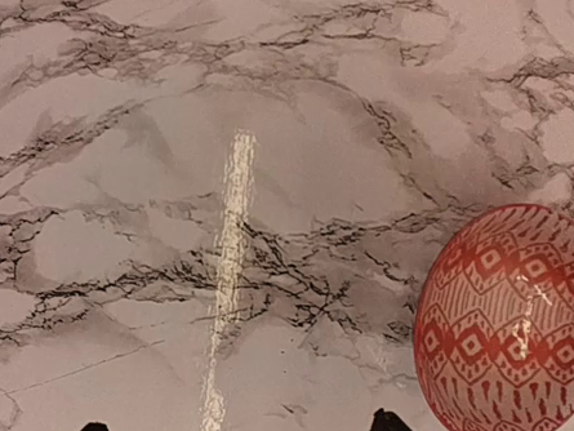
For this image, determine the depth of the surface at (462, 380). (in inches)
8.7
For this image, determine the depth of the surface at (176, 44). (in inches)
10.3
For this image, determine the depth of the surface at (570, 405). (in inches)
7.2
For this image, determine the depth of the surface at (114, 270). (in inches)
9.4
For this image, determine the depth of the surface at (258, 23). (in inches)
10.5
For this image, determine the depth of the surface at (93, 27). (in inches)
10.3
